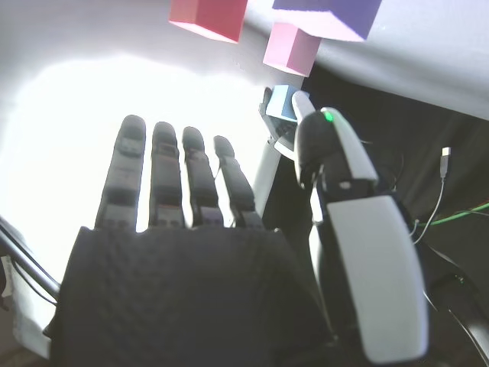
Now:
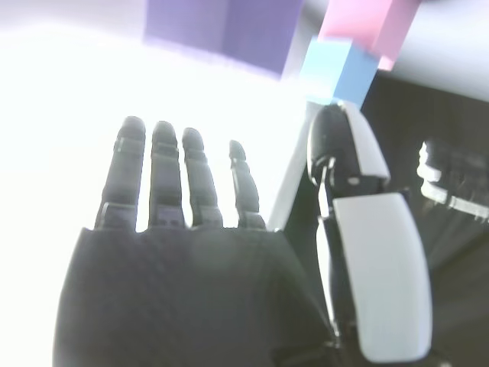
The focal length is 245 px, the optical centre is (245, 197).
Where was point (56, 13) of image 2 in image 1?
[111, 48]
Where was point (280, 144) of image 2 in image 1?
[256, 135]
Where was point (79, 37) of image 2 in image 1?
[122, 61]
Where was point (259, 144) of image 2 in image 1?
[239, 135]
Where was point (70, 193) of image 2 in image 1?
[109, 156]
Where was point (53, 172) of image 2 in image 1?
[100, 141]
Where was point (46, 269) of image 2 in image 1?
[88, 208]
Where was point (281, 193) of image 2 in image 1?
[261, 176]
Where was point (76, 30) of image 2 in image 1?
[120, 58]
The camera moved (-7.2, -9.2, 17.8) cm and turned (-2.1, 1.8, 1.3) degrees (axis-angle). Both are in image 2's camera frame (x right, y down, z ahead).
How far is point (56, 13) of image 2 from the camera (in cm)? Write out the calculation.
Same point in image 1: (111, 48)
Lens distortion: too large to triangulate
Estimated depth: about 22.6 cm
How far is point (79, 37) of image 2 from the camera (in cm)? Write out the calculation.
Same point in image 1: (122, 61)
Lens distortion: too large to triangulate
Estimated depth: about 24.7 cm
